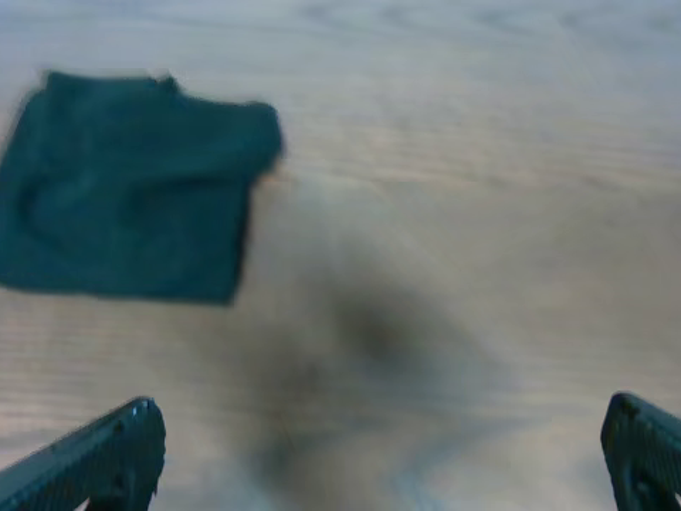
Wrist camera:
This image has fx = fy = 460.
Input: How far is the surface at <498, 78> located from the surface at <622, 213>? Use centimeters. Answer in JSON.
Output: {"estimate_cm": 18.0}
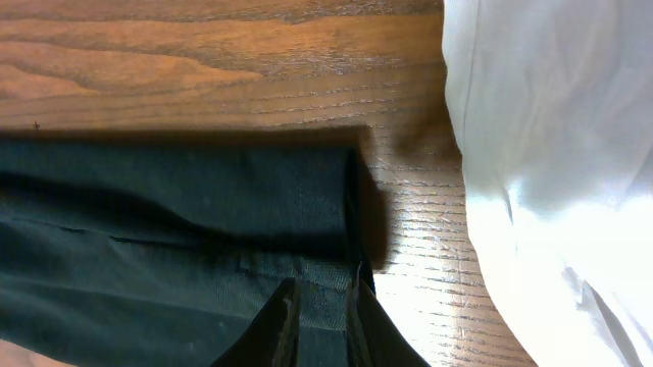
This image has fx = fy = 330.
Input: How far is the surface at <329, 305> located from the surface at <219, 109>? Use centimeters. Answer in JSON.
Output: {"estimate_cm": 10.2}
